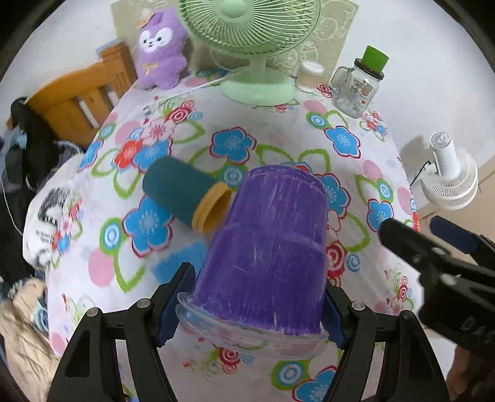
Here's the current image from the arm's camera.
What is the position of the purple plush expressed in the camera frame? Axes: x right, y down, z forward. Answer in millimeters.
(-209, -333, 287)

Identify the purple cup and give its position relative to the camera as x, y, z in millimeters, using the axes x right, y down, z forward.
(5, 22, 65)

